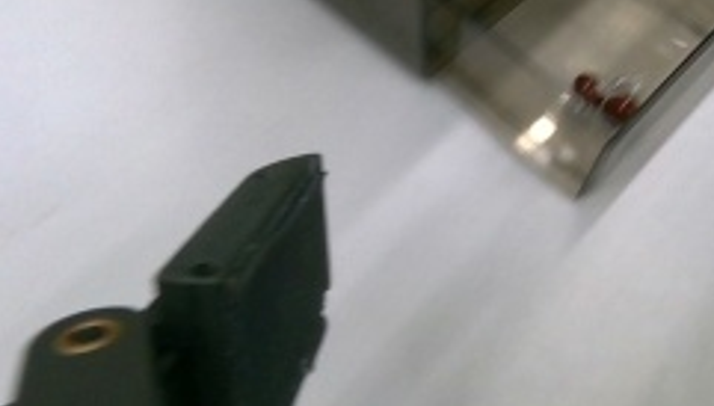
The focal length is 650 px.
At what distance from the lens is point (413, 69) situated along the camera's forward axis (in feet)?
0.627

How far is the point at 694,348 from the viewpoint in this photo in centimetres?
15.2

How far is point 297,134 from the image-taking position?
0.191 m

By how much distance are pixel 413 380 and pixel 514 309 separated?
0.031m

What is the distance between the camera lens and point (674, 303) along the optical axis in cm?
15.7

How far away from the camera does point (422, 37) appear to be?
176 mm

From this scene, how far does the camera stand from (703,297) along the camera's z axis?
0.157 m

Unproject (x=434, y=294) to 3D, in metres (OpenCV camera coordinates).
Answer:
(0.020, 0.023, 0.165)

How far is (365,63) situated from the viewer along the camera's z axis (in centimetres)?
20.0

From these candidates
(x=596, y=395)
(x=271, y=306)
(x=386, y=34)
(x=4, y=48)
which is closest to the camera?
(x=271, y=306)

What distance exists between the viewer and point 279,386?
8.3 cm

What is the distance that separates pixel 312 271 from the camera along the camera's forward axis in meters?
0.092

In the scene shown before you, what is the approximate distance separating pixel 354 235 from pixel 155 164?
6.0cm

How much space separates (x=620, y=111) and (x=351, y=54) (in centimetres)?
8.4

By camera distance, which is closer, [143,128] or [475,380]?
[475,380]

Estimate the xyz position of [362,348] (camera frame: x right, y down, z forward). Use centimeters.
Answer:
(0.2, 3.5, 16.1)

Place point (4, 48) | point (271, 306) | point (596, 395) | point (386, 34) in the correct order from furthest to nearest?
point (4, 48), point (386, 34), point (596, 395), point (271, 306)

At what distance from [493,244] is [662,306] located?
4.6 cm

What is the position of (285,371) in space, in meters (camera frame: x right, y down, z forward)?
(-0.008, 0.021, 0.085)

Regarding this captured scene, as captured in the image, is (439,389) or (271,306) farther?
(439,389)

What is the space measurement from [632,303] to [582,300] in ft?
0.043

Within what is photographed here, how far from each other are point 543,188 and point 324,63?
78mm

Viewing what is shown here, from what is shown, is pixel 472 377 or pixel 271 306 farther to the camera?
pixel 472 377
